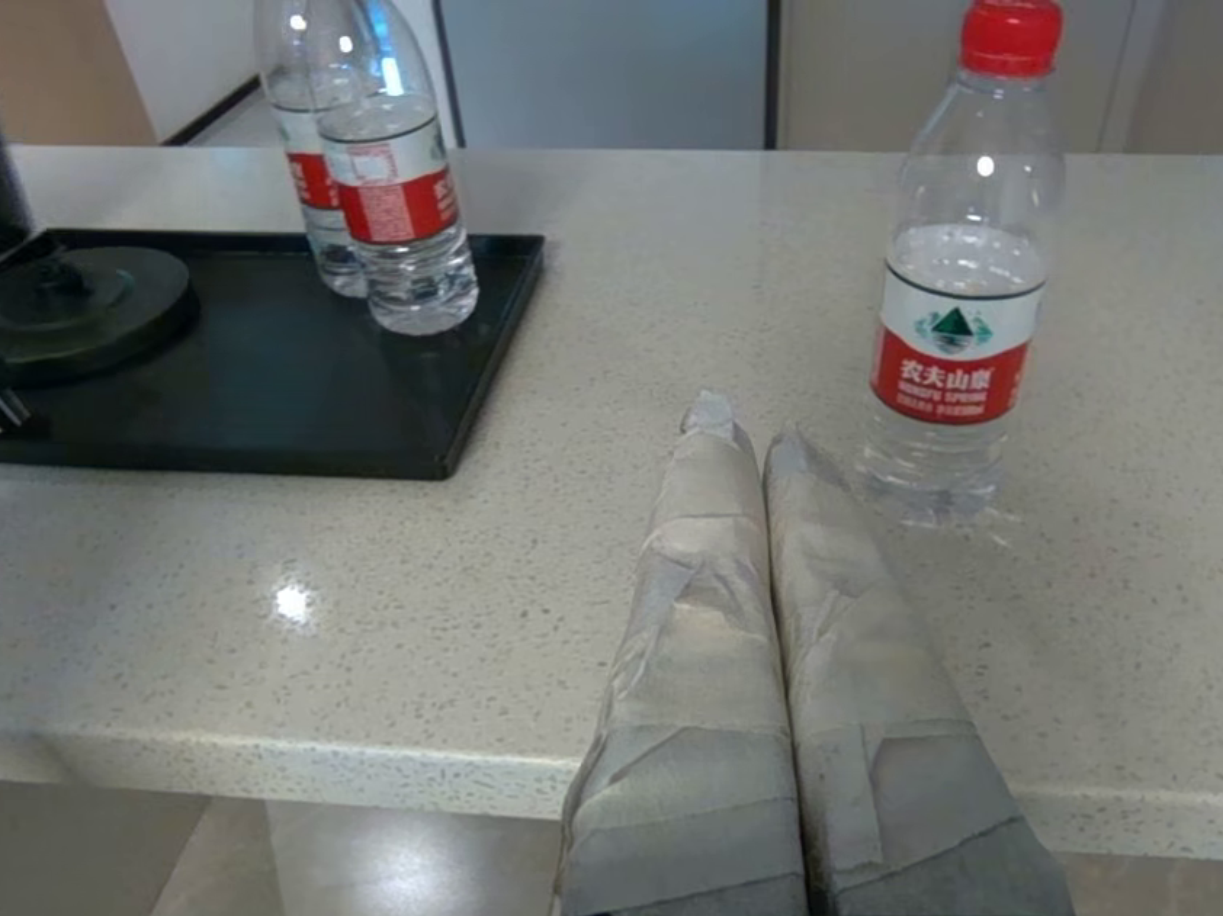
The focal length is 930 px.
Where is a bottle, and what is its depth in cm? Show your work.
Location: (981, 172)
Endpoints: (890, 247), (1047, 272)
Apparent size = √((1047 - 890)² + (272 - 247)²) = 159 px
Physical size ≈ 5.6 cm
Distance from the camera = focal length × physical size / apparent size = 930 × 5.6 / 159 = 32.8 cm
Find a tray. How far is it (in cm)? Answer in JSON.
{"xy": [297, 394], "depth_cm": 48.0}
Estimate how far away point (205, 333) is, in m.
0.531
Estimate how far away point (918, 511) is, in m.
0.394
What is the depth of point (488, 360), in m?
0.482
